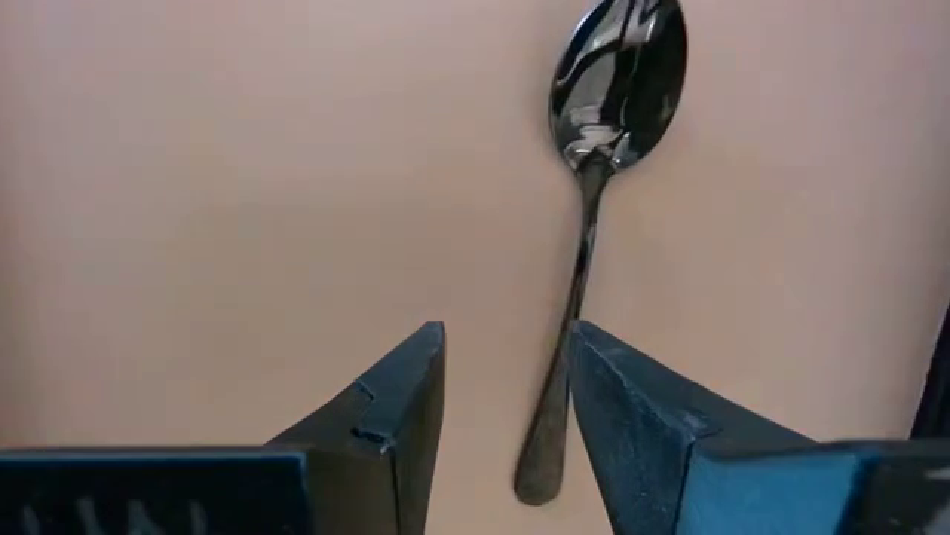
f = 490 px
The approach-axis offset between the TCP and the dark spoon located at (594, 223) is 65 mm.
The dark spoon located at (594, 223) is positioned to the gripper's right.
